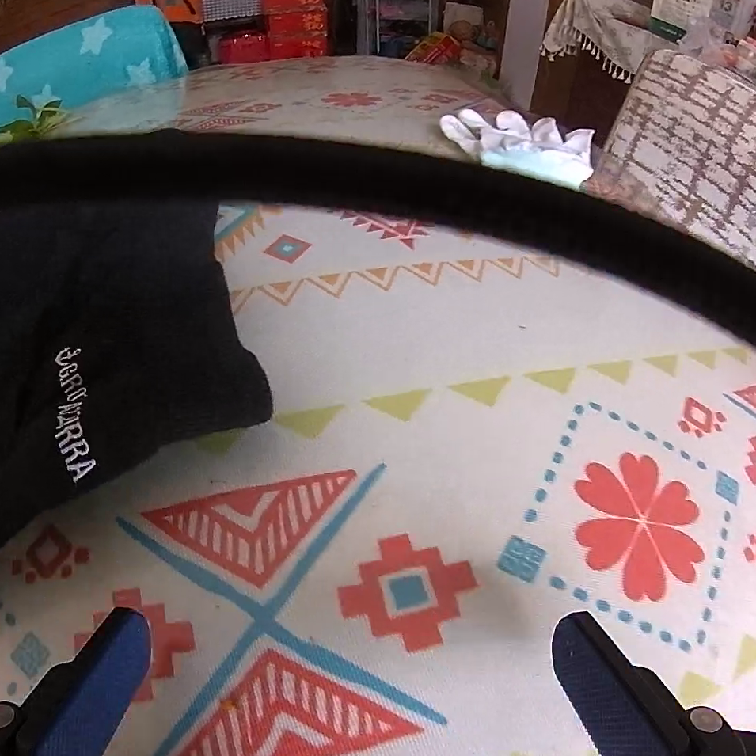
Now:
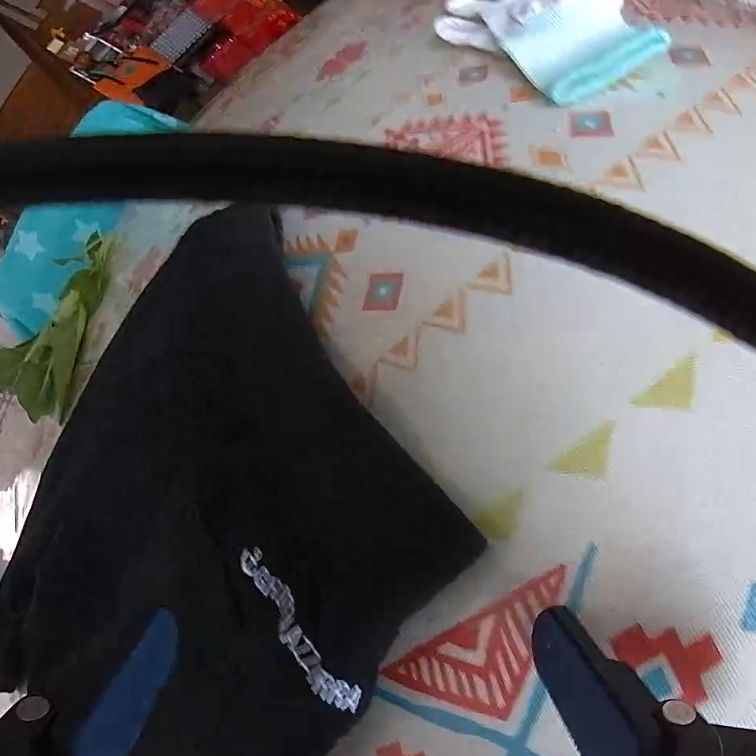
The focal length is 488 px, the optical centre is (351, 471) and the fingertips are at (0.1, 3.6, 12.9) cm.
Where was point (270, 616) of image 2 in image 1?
[54, 405]
